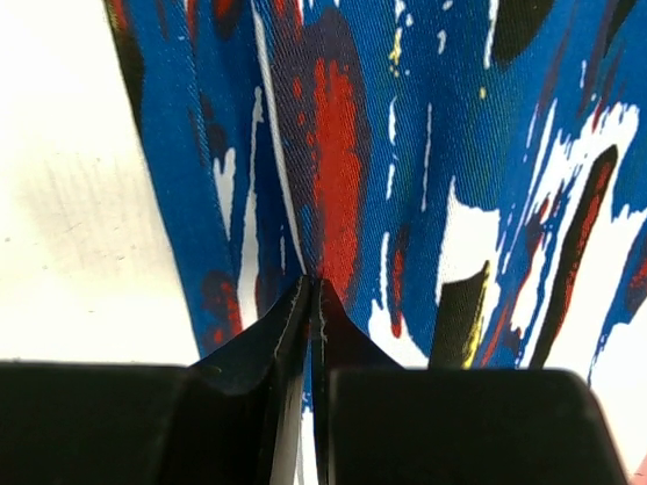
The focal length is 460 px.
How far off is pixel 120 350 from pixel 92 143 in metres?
0.082

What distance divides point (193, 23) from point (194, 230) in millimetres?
66

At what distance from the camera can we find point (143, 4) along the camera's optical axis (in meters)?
0.121

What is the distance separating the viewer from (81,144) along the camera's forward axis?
137 mm

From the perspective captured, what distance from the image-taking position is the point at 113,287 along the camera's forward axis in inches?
6.39

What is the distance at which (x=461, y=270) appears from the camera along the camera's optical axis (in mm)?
167

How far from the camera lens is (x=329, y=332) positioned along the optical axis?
9.7 cm

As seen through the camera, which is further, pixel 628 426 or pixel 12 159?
pixel 628 426

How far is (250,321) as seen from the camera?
18.1 centimetres

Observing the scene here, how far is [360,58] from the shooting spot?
0.135m

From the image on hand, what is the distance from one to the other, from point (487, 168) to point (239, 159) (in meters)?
0.080

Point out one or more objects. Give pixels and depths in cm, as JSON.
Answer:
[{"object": "trousers", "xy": [423, 127], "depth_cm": 14.2}]

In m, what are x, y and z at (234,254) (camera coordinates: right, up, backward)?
(-0.032, -0.004, -0.166)

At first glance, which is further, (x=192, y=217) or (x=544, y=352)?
(x=544, y=352)

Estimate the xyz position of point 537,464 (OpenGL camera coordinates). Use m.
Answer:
(0.014, -0.015, -0.030)

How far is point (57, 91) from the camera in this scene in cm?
12.9

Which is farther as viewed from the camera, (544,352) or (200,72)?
(544,352)

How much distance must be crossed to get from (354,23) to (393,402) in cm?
12.3
